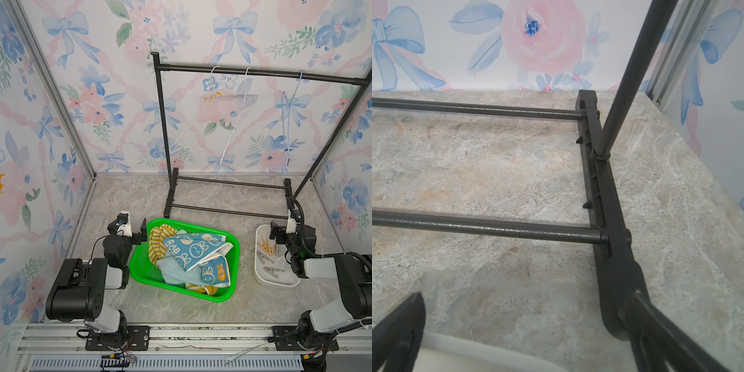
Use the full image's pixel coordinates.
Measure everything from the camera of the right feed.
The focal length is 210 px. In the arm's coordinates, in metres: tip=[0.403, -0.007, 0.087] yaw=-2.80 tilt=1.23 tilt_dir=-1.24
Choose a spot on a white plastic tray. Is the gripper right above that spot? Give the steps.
White plastic tray: at (452, 345)
Going straight down, the gripper lands at: (528, 338)
Offset right in the picture: about -0.035 m
Offset up in the picture: about -0.013 m
Picture right, in the arm's axes = (cos(yaw), sin(yaw)) = (cos(-2.80), sin(-2.80)) = (-0.942, -0.335)
Picture up, in the arm's axes = (-sin(yaw), cos(yaw)) = (0.335, -0.942)
Move = offset right * picture right + offset up * picture up = -0.035 * (-0.942, -0.335) + (-0.013) * (0.335, -0.942) = (0.029, 0.024) m
Target = tip + move = (0.403, -0.007) + (0.029, 0.024) = (0.432, 0.017) m
Length of the move = sqrt(0.029^2 + 0.024^2) = 0.038 m
Lined up (within 0.02 m)? 0.038 >= 0.02, so no
